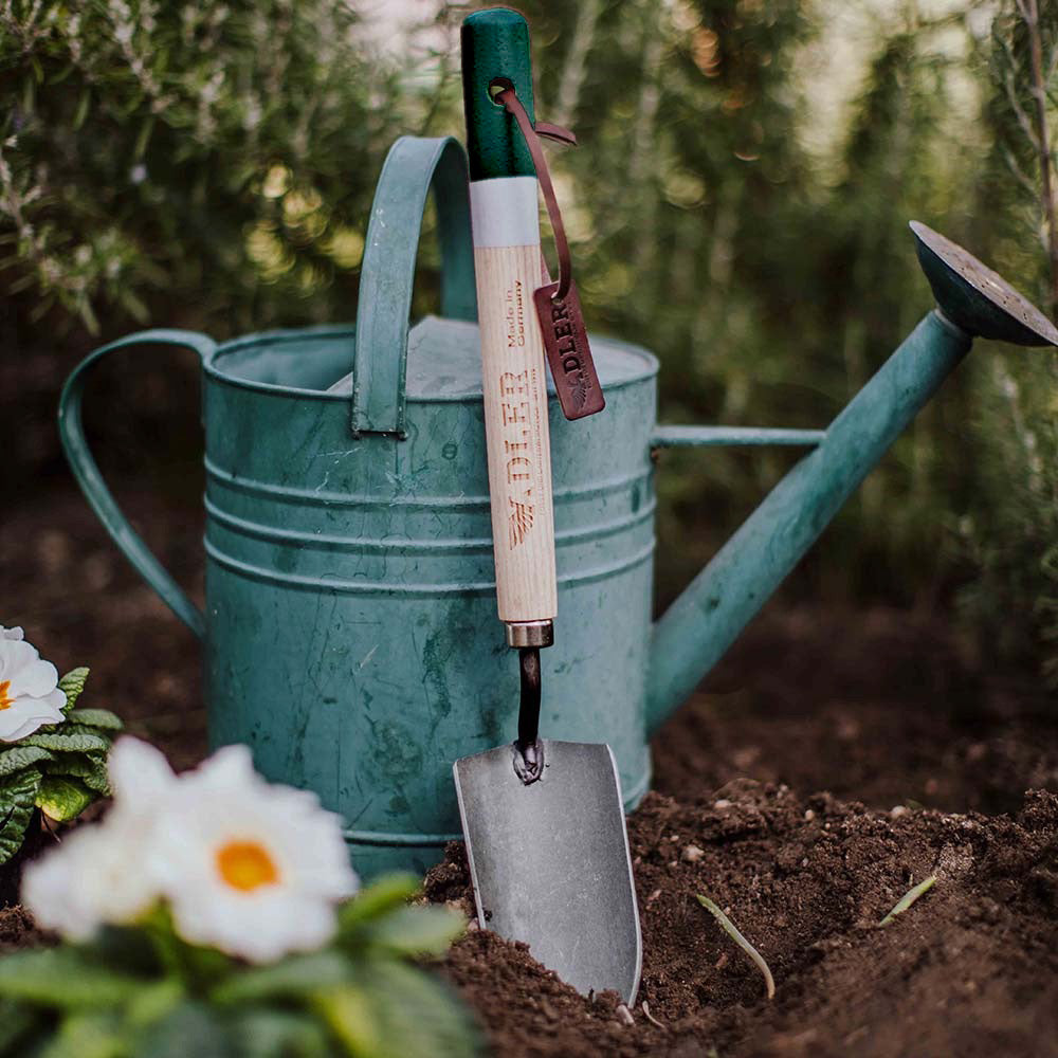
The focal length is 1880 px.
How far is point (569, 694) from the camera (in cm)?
89.1
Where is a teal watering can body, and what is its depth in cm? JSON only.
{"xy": [416, 544], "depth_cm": 84.2}
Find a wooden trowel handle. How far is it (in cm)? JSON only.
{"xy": [510, 321], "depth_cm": 80.3}
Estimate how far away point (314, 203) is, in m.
1.133
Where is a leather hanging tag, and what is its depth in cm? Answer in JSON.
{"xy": [560, 291], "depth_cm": 81.4}
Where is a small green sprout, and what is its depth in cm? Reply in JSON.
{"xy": [740, 942], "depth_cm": 82.3}
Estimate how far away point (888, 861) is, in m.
0.846
